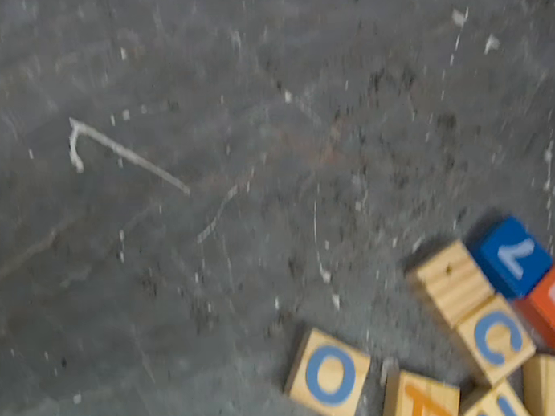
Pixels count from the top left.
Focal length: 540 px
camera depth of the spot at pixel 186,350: 257 mm
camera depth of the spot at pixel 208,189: 282 mm
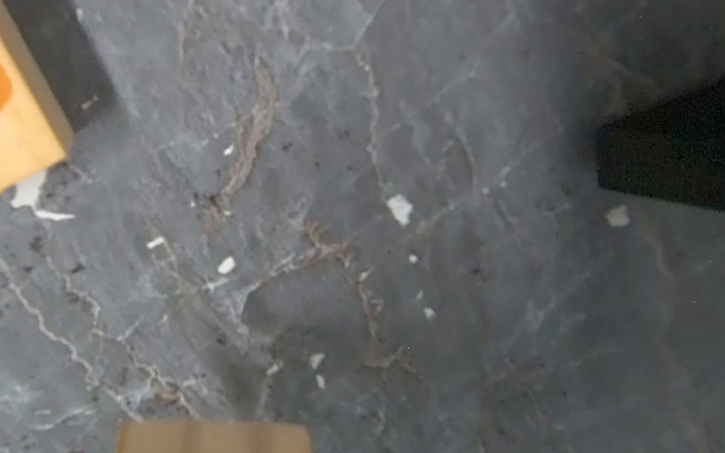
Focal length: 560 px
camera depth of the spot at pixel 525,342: 149 mm
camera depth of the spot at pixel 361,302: 129 mm
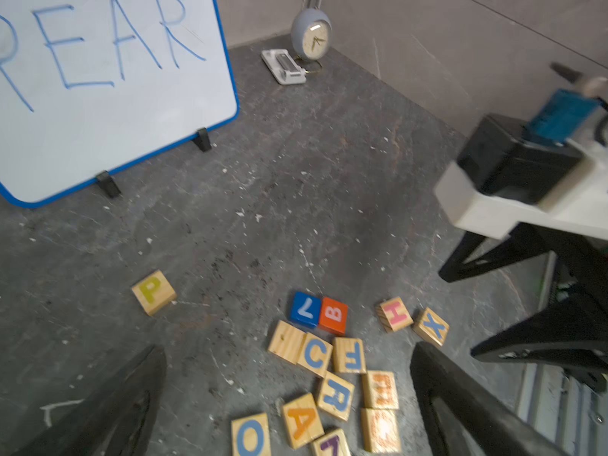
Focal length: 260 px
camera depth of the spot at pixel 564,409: 315 mm
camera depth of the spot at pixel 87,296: 244 mm
